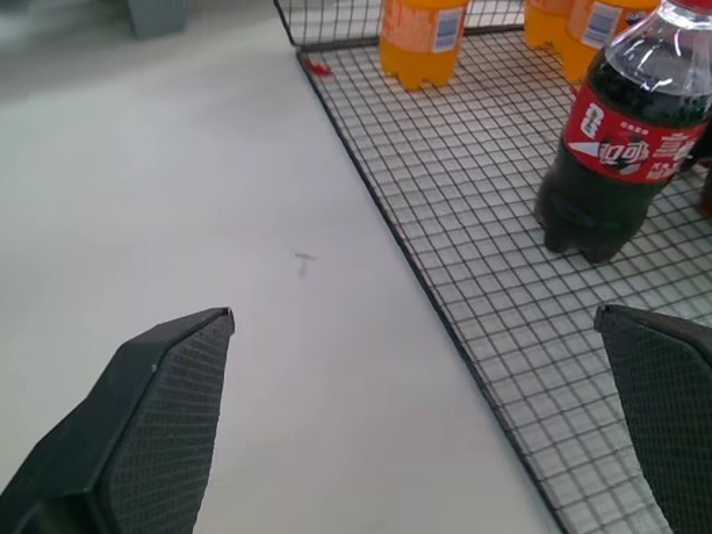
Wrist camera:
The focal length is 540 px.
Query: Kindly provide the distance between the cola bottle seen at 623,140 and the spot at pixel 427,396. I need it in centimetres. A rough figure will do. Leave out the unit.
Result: 16
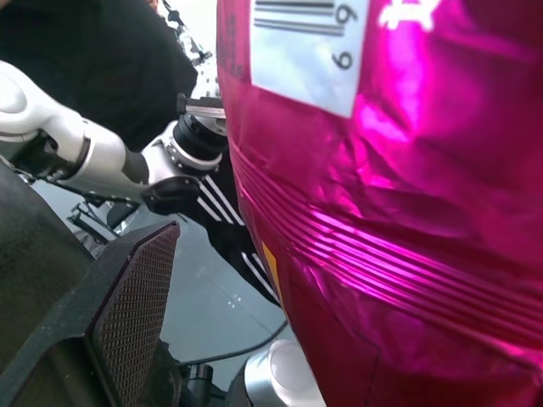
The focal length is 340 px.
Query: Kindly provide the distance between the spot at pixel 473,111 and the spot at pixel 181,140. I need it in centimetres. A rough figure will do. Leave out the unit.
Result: 30
